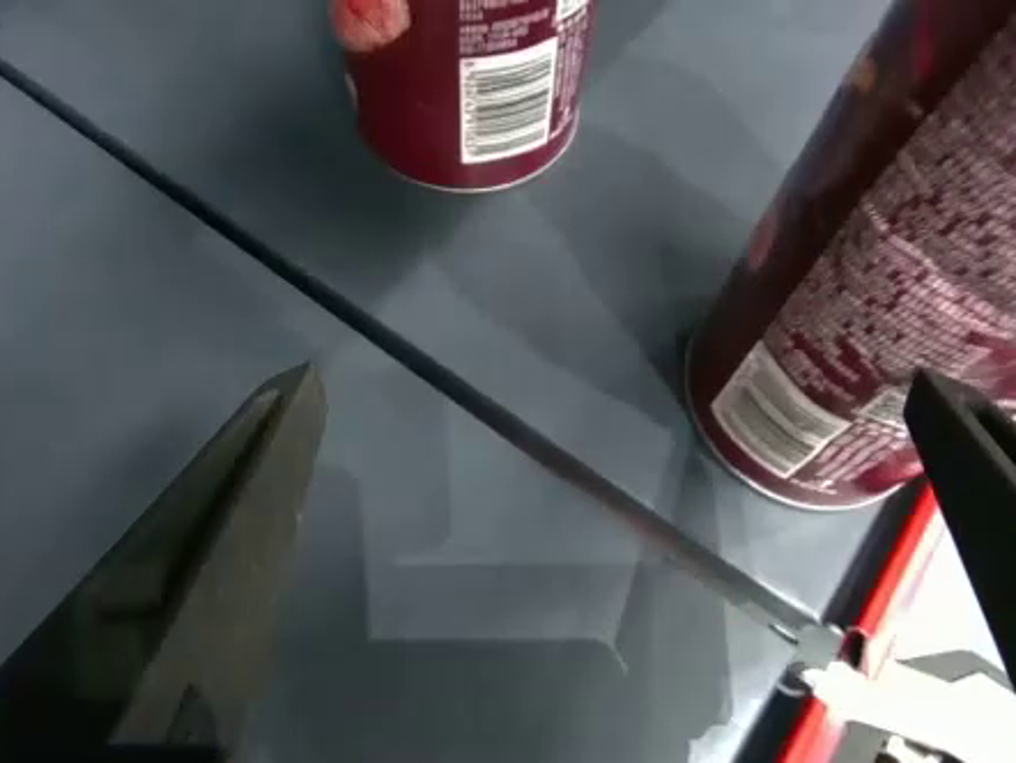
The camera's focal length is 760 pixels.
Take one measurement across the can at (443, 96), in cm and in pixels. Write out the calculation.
Real span ≈ 5.8 cm
Edge pixels: (355, 96), (578, 96)
Span in pixels = 578 − 355 = 223 px
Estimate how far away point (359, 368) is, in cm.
19.5
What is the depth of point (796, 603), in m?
0.181
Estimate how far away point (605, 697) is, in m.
0.168
